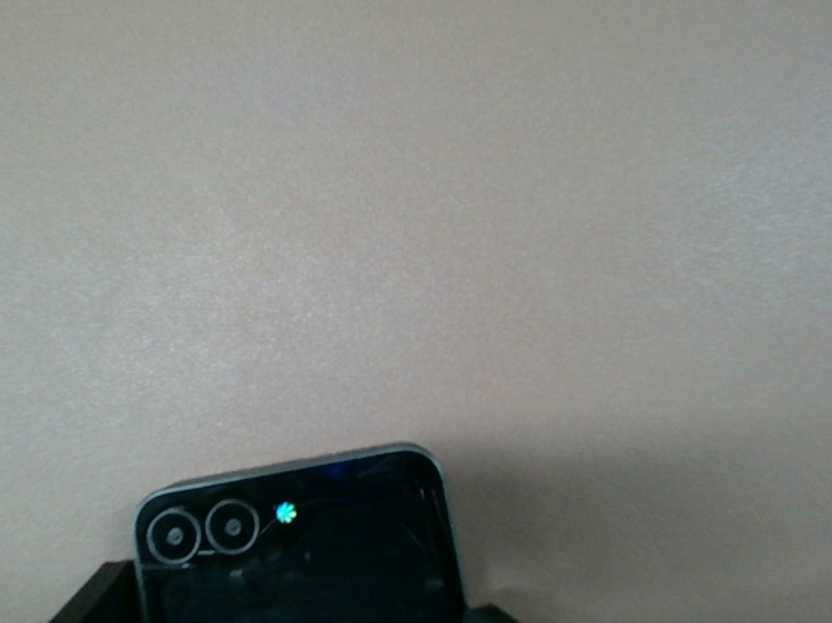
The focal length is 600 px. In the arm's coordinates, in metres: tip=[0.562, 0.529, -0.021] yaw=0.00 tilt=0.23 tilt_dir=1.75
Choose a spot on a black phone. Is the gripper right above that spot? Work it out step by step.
Black phone: at (301, 591)
Going straight down, the gripper lands at: (316, 579)
Gap right in the picture ≈ -0.001 m
Gap up in the picture ≈ 0.004 m
Picture right, in the arm's axes = (cos(yaw), sin(yaw)) = (cos(0.00), sin(0.00)) = (1.000, 0.000)
Picture up, in the arm's axes = (-sin(yaw), cos(yaw)) = (0.000, 1.000)
Move = gap right · picture right + gap up · picture up = -0.001 · (1.000, 0.000) + 0.004 · (0.000, 1.000) = (-0.001, 0.004) m
Goal = tip + move = (0.562, 0.529) + (-0.001, 0.004) = (0.561, 0.533) m
Distance to move = √((-0.001)² + 0.004²) = 0.004 m
Lined up (within 0.02 m)? 0.004 < 0.02, so yes
